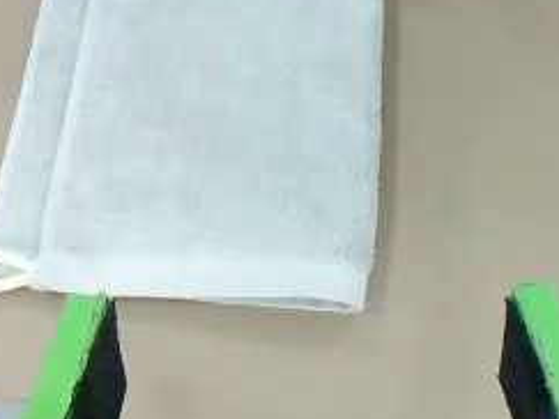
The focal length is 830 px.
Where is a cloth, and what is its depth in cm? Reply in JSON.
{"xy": [194, 150], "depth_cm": 40.6}
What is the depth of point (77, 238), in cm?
38.5
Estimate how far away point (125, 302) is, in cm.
37.0
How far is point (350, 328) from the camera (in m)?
0.36
